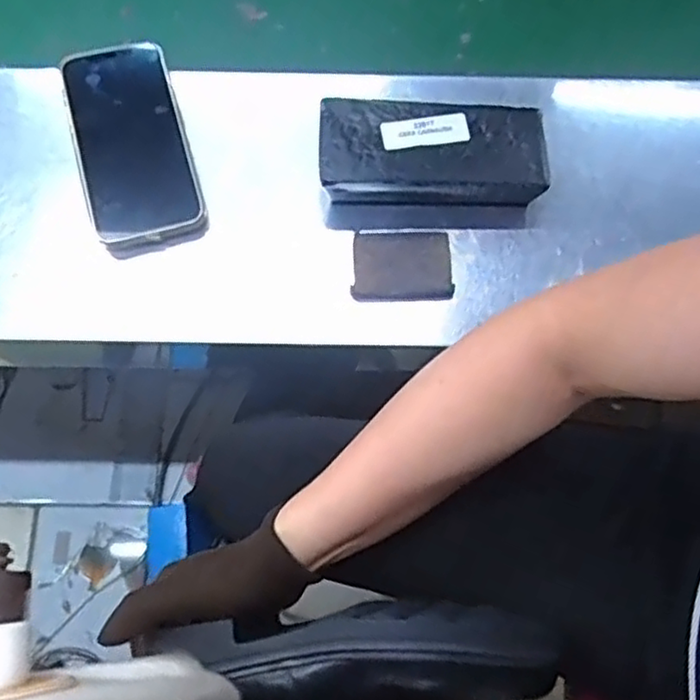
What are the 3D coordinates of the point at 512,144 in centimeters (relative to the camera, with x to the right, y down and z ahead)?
(11.7, -14.8, 49.1)

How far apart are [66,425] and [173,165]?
849 mm

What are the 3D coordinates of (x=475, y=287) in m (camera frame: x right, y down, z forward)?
(0.090, -0.045, 0.495)

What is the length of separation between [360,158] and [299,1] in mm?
197

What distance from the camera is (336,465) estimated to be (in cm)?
42.5

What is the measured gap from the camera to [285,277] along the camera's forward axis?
535 mm

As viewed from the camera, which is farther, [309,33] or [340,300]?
[309,33]

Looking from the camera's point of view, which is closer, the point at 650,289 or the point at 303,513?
the point at 650,289

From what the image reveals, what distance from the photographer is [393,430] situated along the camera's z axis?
41.7 cm

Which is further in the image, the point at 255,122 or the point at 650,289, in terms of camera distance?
the point at 255,122

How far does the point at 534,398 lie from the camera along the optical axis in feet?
1.30

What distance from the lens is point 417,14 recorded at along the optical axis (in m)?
0.58

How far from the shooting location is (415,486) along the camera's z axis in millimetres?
421

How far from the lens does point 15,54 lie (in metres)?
0.58

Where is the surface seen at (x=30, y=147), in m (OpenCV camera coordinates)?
(-0.241, -0.153, 0.513)

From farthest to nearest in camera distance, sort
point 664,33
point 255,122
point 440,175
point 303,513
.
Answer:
point 664,33, point 255,122, point 440,175, point 303,513

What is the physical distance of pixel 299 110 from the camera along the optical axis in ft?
1.79

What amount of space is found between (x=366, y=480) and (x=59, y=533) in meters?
0.90

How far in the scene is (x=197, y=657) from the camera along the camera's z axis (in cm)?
40.7

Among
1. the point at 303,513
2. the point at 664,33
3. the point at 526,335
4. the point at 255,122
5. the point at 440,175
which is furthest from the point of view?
the point at 664,33

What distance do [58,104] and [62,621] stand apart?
880mm

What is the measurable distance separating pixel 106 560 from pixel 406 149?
92.3cm

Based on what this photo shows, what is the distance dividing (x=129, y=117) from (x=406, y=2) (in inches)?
10.15
